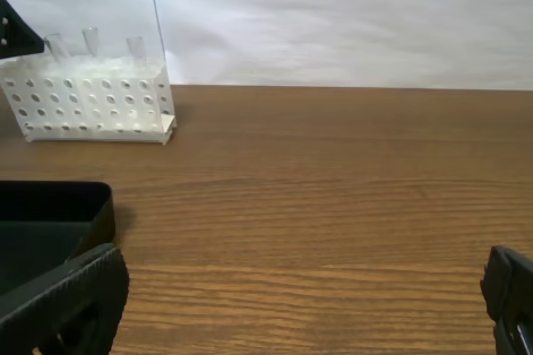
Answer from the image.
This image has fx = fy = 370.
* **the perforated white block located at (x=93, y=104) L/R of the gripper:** left
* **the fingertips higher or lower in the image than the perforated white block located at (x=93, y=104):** lower
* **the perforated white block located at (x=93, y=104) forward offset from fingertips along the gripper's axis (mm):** 315
